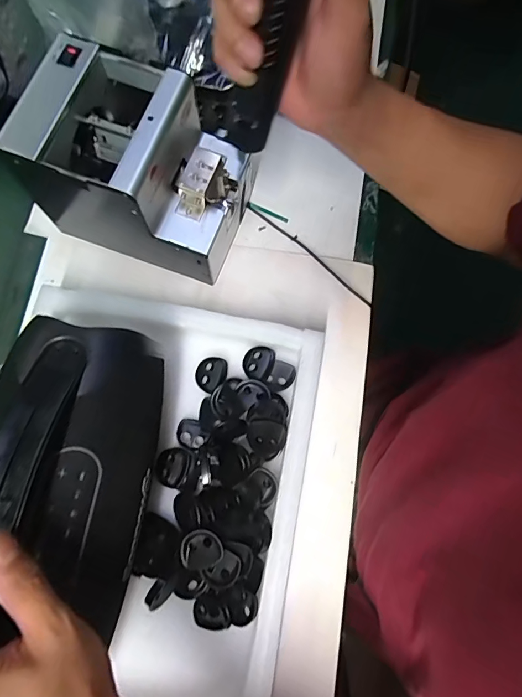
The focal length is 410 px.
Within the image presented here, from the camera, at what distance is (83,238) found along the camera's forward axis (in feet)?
1.45

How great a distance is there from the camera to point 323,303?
1.471 ft

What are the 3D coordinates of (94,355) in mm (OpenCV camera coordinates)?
(-123, 5, 299)

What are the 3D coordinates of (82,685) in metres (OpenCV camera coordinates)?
(-0.094, 0.177, 0.218)

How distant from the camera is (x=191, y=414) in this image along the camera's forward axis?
0.40 metres

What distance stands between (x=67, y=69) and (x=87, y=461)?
1.029 ft

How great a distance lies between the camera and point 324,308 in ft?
1.47

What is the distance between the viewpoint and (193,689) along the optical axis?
0.35 metres

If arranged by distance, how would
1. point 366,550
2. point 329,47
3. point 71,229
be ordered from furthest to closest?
1. point 71,229
2. point 366,550
3. point 329,47

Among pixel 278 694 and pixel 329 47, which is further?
pixel 278 694

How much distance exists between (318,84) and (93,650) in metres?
0.36

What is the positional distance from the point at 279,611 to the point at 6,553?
0.732 ft

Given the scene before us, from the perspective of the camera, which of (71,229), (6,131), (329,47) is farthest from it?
(71,229)

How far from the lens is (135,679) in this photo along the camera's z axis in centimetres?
34.8

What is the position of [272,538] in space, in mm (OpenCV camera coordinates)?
(10, 164, 356)

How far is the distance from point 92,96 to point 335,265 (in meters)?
0.29

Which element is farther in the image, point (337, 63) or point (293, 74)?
point (293, 74)

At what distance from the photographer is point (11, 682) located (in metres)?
0.20

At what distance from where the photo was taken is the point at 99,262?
1.458 ft

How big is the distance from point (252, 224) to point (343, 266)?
11.4cm

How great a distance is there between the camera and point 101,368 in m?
0.30

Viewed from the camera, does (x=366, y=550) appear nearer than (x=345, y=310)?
Yes

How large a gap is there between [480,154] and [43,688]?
444mm
